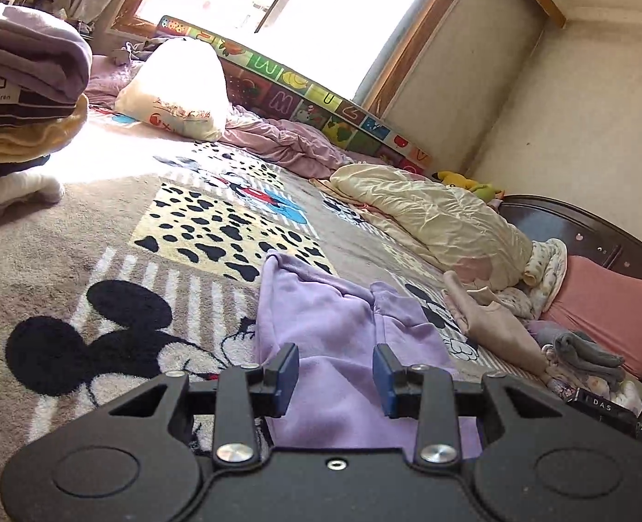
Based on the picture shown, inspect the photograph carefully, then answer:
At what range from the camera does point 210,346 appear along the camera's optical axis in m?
0.260

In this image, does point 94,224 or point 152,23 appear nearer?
point 94,224

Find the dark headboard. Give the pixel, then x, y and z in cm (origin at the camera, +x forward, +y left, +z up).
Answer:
[612,238], at (104.8, -120.9, 10.6)

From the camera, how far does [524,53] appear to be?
1731mm

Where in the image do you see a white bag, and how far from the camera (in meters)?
(179, 86), 0.916 meters

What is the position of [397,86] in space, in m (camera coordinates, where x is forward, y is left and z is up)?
(1.694, -0.412, 0.967)

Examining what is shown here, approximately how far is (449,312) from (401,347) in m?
0.376

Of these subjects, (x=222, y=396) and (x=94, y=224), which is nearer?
(x=222, y=396)

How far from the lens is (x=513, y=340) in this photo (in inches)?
24.00

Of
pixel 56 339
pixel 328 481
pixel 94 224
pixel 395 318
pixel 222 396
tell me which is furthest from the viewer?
pixel 395 318

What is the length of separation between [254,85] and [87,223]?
144.8 centimetres

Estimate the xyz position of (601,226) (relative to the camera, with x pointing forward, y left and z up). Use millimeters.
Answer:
(1119, -1207, 164)

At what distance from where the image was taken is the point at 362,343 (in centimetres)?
35.6

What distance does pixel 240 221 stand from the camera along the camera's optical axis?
539 mm

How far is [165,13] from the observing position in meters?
1.257

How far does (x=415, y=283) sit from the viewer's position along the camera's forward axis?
74.6 cm

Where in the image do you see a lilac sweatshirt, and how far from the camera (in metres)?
(335, 326), 0.348 metres

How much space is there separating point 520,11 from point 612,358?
7.452 feet

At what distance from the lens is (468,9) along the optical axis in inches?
59.80

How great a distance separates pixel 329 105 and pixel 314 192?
0.748 meters

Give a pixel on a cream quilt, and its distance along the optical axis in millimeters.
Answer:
(437, 211), 1073 millimeters

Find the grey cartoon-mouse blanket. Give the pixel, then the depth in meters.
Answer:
(105, 261), 0.274 meters
